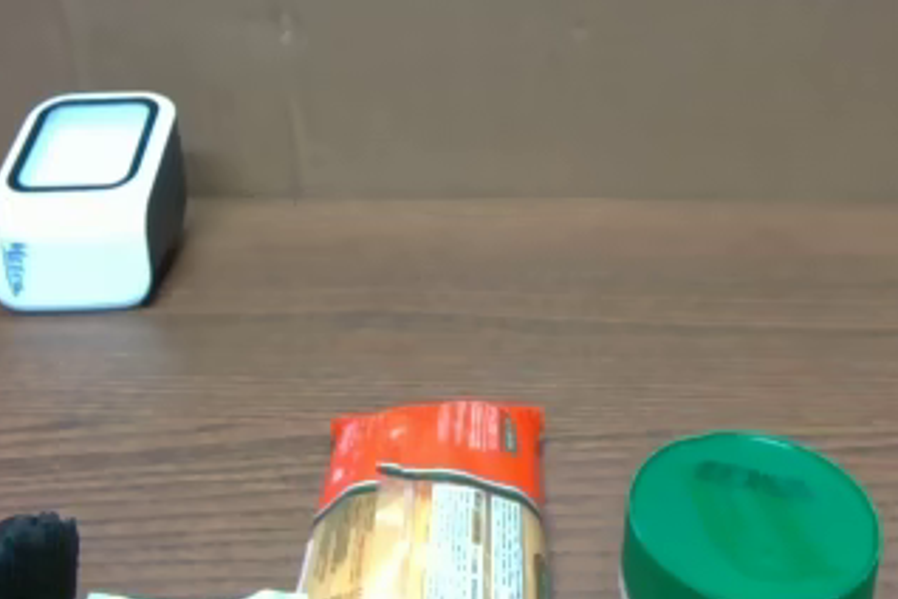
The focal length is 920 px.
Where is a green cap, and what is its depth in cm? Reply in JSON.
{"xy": [752, 529], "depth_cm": 23.5}
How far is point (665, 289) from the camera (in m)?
0.51
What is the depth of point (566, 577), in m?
0.33
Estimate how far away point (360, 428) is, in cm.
35.9
